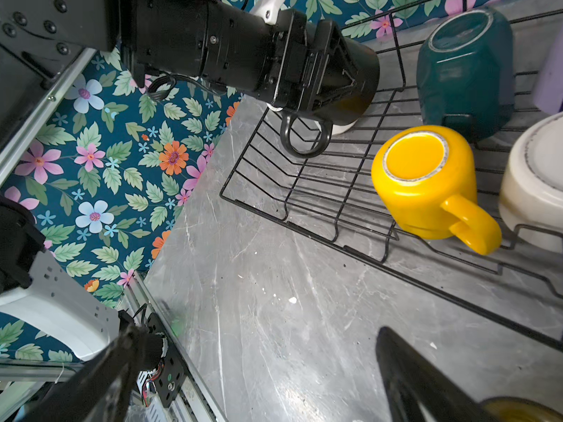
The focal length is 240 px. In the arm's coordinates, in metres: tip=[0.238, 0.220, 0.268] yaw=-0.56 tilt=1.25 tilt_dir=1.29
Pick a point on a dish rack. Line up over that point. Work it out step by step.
Dish rack: at (316, 195)
Spot straight below the gripper: (406, 380)
Error right in the image ≈ -0.047 m
Error up in the image ≈ 0.252 m
Image right, in the arm's axes = (cos(yaw), sin(yaw)) = (cos(-0.56), sin(-0.56)) = (0.847, -0.531)
Image up, in the arm's axes = (-sin(yaw), cos(yaw)) = (0.531, 0.847)
Move = error right · image right + error up · image up = -0.047 · (0.847, -0.531) + 0.252 · (0.531, 0.847) = (0.094, 0.238) m
Target = tip + move = (0.238, 0.220) + (0.094, 0.238) = (0.332, 0.458) m
Length of the move = √(0.094² + 0.238²) = 0.256 m
Lined up already (within 0.02 m)? 0.256 ≥ 0.02, so no
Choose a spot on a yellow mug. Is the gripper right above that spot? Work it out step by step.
Yellow mug: at (424, 163)
Spot straight below the gripper: (406, 380)
Error right in the image ≈ 0.093 m
Error up in the image ≈ 0.135 m
Image right, in the arm's axes = (cos(yaw), sin(yaw)) = (cos(-0.56), sin(-0.56)) = (0.847, -0.531)
Image up, in the arm's axes = (-sin(yaw), cos(yaw)) = (0.531, 0.847)
Move = error right · image right + error up · image up = 0.093 · (0.847, -0.531) + 0.135 · (0.531, 0.847) = (0.150, 0.065) m
Target = tip + move = (0.238, 0.220) + (0.150, 0.065) = (0.388, 0.285) m
Length of the move = √(0.150² + 0.065²) = 0.163 m
Lined up (within 0.02 m)? 0.163 ≥ 0.02, so no
